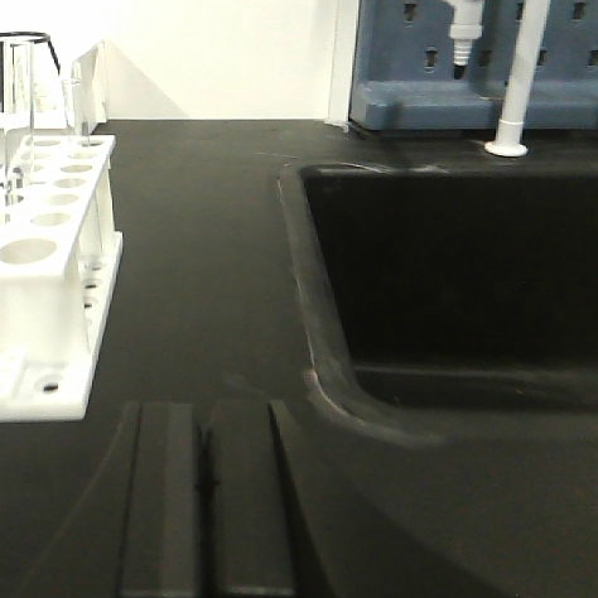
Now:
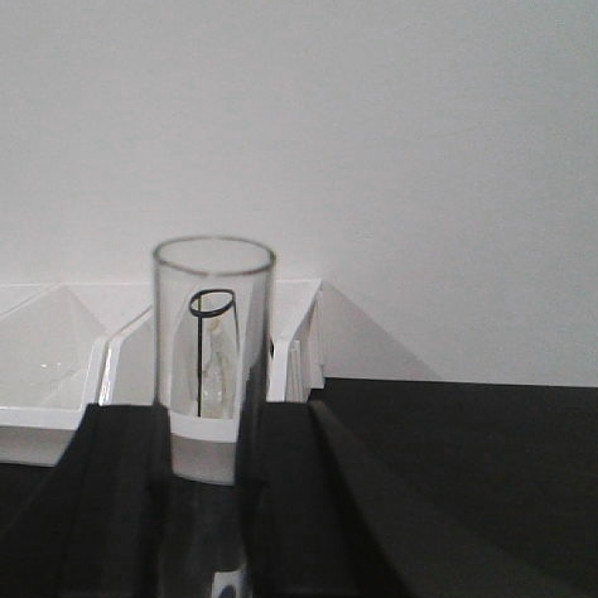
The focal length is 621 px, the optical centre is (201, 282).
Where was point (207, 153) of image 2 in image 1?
out of view
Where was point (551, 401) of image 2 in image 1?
[254, 126]
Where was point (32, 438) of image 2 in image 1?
out of view
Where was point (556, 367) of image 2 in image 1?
[261, 106]
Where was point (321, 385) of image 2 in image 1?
[103, 120]
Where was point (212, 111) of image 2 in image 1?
out of view
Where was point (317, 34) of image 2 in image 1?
out of view
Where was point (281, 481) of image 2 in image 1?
on the gripper
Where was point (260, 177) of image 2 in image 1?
out of view
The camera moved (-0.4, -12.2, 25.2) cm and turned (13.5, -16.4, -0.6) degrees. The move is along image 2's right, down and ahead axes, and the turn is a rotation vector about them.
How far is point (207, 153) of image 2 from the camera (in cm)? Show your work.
In image 1: out of view, so can't triangulate
Depth ≈ 65.3 cm
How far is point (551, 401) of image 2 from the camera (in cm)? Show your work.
In image 1: (254, 126)
Lens distortion: small
Without the rotation = (254, 126) rotated by (-13.5, 16.4, 0.6) degrees = (440, 273)
Parallax in y = 273 − 401 = -128 px
Pixels from centre = 273 − 282 = -9 px
Depth = (focal length × move down − pixels from centre × move ahead) ÷ parallax = (621 × (-12.2) − (-9) × 25.2) ÷ (-128) = (-7576.2 − (-226.8)) ÷ (-128) = -7349.4 ÷ (-128) = 57.4 cm
